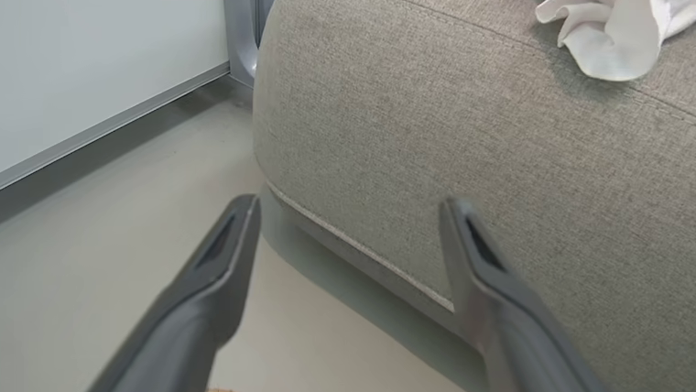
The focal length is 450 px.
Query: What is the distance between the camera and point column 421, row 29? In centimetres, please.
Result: 29.0 cm
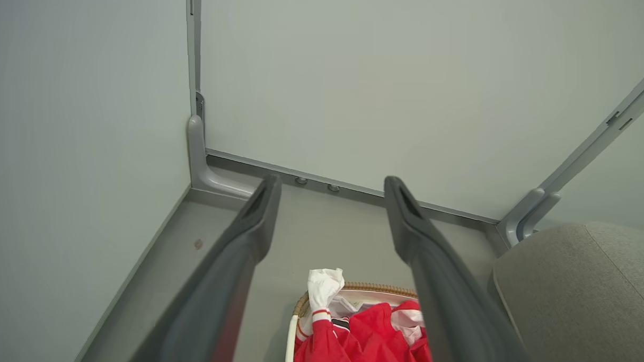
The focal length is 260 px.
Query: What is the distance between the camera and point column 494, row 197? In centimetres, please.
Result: 76.0 cm
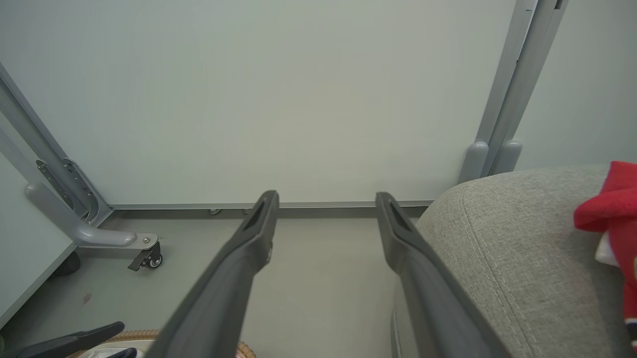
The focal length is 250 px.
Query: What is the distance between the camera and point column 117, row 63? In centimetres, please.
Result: 43.4 cm
